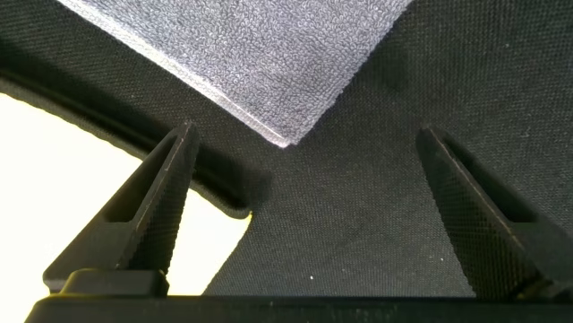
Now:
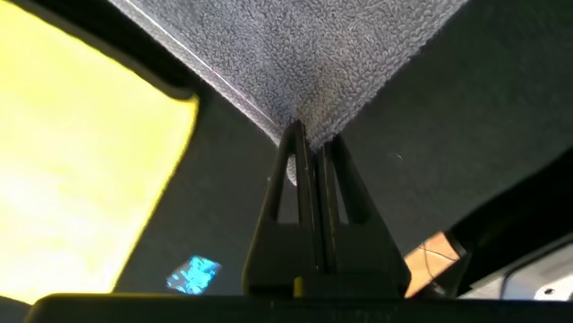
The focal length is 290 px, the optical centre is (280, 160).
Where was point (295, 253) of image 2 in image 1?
on the gripper
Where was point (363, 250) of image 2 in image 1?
on the gripper
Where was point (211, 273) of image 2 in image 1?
out of view
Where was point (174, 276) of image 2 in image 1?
out of view
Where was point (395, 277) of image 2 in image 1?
on the gripper
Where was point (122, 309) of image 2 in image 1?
on the gripper
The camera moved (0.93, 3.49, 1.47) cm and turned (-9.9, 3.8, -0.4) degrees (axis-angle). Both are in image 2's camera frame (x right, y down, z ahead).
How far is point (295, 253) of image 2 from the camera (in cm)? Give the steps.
In image 1: it moves with the camera, so can't triangulate
Depth ≈ 7.9 cm
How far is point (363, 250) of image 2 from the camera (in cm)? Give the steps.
In image 1: it moves with the camera, so can't triangulate
Depth ≈ 7.8 cm
